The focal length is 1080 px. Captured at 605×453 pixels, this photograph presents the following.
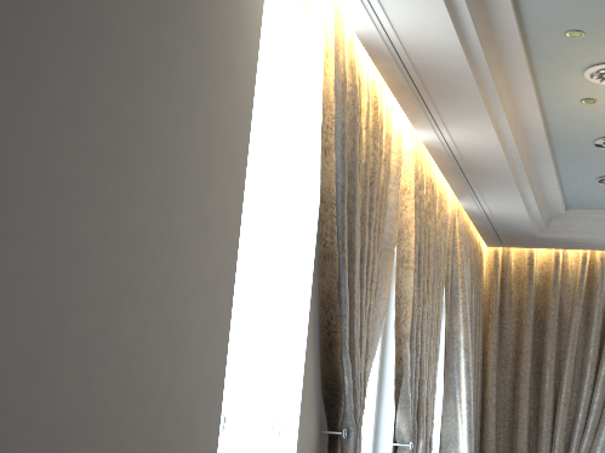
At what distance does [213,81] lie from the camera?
18.2 ft

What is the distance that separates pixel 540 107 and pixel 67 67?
5.62 m

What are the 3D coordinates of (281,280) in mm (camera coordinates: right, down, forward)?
(-137, 366, 7267)

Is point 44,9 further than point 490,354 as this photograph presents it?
No

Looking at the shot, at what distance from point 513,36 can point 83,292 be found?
4282 millimetres

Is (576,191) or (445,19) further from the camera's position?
(576,191)

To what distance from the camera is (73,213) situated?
425 centimetres

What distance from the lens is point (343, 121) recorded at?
24.1 feet

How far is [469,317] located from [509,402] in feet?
6.40

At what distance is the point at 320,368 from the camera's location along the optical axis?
24.4 feet

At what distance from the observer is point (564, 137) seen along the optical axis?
383 inches

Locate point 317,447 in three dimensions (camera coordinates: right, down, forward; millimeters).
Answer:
(100, 1539, 7400)

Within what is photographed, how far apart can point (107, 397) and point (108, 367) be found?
13 cm

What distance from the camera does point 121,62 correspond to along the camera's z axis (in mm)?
4617

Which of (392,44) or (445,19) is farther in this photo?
(392,44)

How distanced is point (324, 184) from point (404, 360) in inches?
109

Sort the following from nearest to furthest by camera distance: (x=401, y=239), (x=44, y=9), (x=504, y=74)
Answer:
(x=44, y=9) → (x=504, y=74) → (x=401, y=239)

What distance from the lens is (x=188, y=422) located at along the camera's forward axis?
17.5 ft

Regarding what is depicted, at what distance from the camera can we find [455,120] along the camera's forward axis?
8769 millimetres

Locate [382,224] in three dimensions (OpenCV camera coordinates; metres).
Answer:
(0.62, -0.01, 8.37)

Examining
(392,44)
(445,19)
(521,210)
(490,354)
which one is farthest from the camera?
(490,354)

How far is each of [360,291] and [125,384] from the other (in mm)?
3262

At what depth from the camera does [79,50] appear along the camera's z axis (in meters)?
4.29
